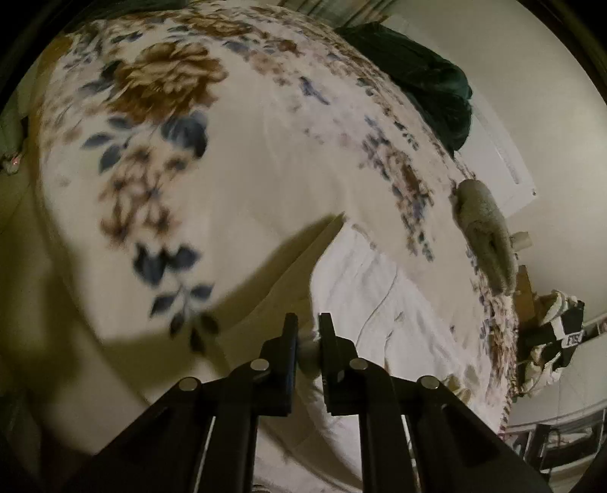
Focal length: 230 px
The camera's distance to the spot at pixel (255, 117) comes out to 7.8 in.
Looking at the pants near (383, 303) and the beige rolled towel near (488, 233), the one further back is the beige rolled towel.
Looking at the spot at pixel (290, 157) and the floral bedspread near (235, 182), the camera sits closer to the floral bedspread near (235, 182).
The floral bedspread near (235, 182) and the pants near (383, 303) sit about 6.5 in from each other.
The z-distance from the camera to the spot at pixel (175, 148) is 5.8 in.
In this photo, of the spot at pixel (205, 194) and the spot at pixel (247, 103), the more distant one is the spot at pixel (247, 103).
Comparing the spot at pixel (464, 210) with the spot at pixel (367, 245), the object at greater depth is the spot at pixel (464, 210).
